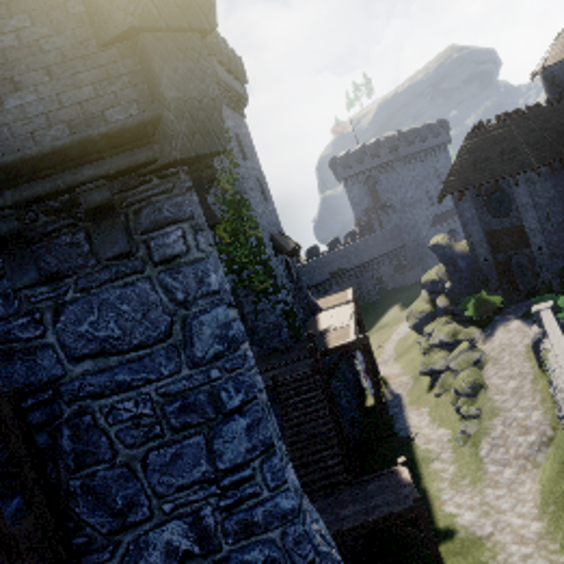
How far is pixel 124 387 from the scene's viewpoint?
7.89 metres

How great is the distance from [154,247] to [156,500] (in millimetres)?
2838

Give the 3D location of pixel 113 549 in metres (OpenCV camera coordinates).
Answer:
(-1.86, 2.94, 7.96)

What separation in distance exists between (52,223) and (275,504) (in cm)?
408

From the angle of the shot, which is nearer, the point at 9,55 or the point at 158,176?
the point at 9,55

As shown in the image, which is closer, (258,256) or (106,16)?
(106,16)

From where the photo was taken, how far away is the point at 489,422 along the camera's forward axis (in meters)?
30.6

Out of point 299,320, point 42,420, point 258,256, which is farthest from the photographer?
point 299,320

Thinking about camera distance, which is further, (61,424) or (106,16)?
(61,424)

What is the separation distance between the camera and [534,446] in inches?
1077

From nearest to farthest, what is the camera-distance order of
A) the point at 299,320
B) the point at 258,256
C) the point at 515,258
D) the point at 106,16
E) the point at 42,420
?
the point at 106,16
the point at 42,420
the point at 258,256
the point at 299,320
the point at 515,258

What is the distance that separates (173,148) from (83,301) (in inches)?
78.8

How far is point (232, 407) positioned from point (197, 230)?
2074 millimetres

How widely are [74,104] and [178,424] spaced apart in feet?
12.1

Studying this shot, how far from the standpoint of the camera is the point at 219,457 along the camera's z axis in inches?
318

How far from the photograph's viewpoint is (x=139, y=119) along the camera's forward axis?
23.8ft

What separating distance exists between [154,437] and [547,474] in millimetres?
20938

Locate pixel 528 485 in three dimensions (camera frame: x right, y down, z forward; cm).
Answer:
(918, 746, 2604)

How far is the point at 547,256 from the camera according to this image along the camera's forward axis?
38.8m

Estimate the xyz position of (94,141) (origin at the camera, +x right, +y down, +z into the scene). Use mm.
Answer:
(-1969, -1495, 7237)

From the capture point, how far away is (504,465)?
2766cm

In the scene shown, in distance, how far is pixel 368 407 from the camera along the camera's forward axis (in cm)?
4136

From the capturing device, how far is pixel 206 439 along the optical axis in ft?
26.4
